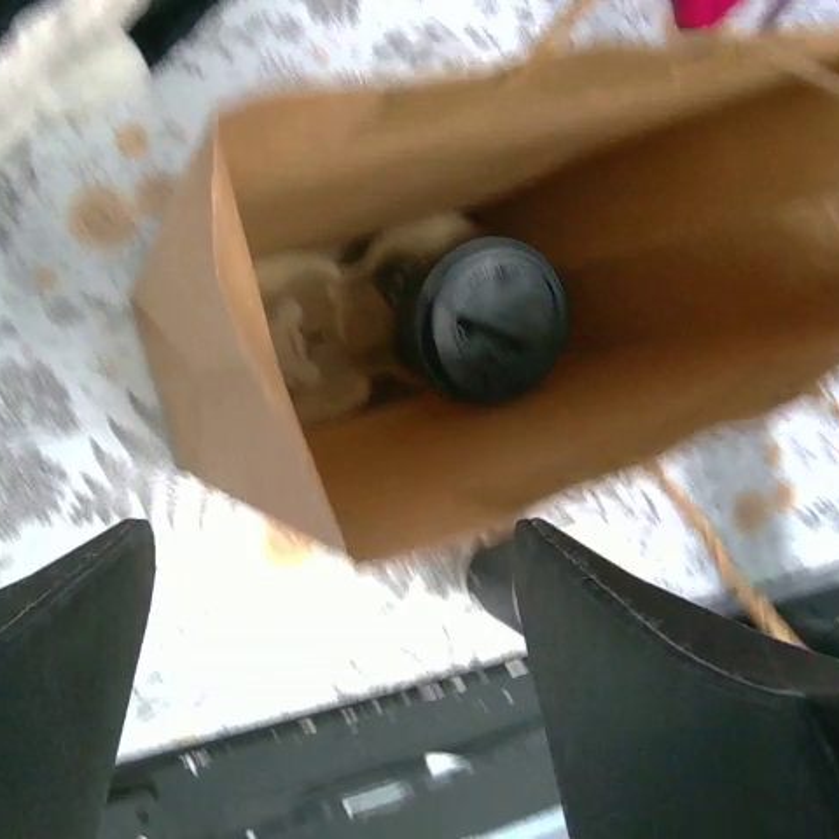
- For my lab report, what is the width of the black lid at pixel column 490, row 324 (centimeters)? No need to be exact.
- 8 centimeters
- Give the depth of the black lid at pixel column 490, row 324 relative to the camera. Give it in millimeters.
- 401 millimeters
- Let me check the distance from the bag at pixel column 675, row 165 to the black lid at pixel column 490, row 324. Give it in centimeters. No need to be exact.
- 12 centimeters
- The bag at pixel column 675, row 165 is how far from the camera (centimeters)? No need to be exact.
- 34 centimeters
